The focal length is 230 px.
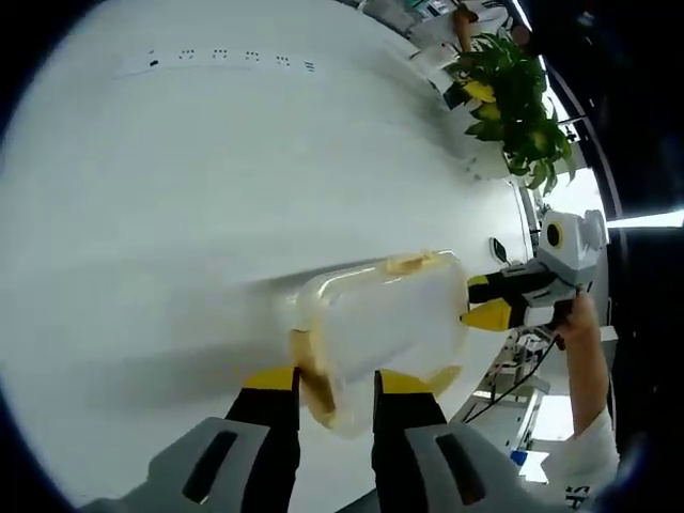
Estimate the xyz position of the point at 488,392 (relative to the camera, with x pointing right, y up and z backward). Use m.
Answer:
(2.073, -1.745, -2.212)

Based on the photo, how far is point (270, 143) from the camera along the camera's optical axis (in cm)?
18.3

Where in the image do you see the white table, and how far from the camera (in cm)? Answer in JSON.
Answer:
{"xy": [160, 214], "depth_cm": 12.6}

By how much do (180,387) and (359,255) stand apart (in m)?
0.20

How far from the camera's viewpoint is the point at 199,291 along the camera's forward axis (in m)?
0.14

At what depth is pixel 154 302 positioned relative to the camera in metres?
0.12

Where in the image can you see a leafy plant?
(514, 92)

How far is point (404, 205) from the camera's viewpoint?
28.0 centimetres

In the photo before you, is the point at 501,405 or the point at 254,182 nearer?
the point at 254,182

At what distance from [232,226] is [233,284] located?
45 millimetres

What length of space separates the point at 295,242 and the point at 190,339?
0.12 metres

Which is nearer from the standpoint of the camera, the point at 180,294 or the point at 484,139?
the point at 180,294

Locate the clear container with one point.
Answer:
(381, 321)

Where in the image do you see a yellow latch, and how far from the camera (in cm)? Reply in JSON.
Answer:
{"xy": [314, 375], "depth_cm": 10.4}

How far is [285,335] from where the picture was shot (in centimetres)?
17.3

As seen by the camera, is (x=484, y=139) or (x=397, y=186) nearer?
(x=397, y=186)

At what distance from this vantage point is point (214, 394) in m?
0.13

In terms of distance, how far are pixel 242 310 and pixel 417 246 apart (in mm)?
225

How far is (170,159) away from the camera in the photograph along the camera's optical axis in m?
0.13

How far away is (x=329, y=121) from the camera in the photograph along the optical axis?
22.7 cm

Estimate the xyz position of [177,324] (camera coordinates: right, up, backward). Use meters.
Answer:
(-0.113, -0.041, -0.126)
